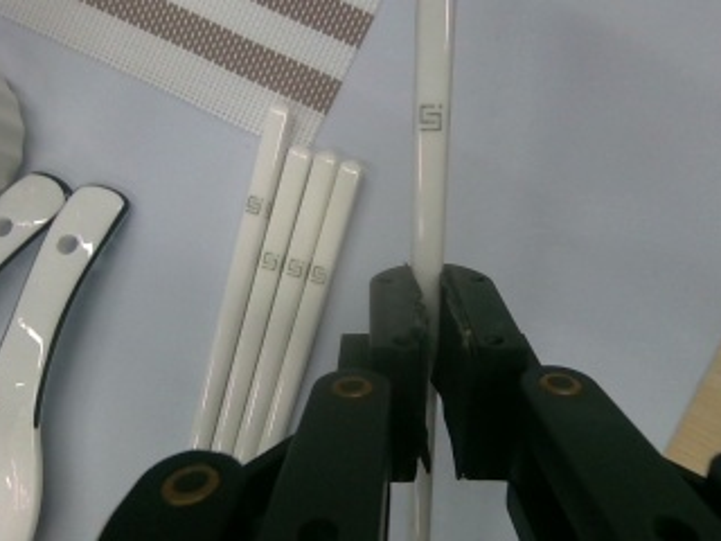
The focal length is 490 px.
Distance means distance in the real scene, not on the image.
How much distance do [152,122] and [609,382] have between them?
16.3 centimetres

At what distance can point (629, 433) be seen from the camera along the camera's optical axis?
0.060m

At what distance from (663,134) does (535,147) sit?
3.9cm

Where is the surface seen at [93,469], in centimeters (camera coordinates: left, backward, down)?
(8.5, -15.7, 6.3)

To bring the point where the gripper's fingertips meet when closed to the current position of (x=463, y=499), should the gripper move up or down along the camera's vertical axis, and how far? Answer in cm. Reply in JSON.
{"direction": "down", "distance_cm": 6.1}

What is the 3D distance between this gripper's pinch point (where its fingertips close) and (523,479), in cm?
4.7

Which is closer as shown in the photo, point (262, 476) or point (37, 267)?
point (262, 476)

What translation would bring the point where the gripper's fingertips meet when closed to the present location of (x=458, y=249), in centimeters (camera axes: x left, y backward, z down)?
(-1.7, -3.7, -1.5)

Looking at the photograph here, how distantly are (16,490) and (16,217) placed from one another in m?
0.081

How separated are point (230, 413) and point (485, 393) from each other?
98 mm

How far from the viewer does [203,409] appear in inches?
6.00

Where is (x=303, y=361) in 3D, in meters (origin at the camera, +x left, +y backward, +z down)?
(0.017, -0.148, 0.027)

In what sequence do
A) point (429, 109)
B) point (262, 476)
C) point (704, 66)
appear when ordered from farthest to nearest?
1. point (704, 66)
2. point (429, 109)
3. point (262, 476)

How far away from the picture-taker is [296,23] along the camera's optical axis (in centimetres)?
15.2

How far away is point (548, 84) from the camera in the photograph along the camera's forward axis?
147 millimetres

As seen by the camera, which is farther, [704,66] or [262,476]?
[704,66]

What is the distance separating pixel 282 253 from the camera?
147 millimetres

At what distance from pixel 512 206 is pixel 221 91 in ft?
0.318

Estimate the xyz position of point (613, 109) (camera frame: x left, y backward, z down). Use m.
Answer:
(-0.077, -0.145, -0.049)

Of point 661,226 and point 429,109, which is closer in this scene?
point 429,109

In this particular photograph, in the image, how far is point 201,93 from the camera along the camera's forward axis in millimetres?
155

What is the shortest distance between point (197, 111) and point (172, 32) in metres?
0.026

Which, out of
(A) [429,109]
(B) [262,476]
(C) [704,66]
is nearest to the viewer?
(B) [262,476]

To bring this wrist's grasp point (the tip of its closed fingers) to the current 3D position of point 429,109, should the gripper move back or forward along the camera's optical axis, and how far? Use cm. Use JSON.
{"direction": "back", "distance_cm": 2.1}

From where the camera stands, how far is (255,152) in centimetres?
15.4

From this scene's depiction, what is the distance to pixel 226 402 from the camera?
0.494 feet

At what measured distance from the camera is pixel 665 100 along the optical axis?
0.144 m
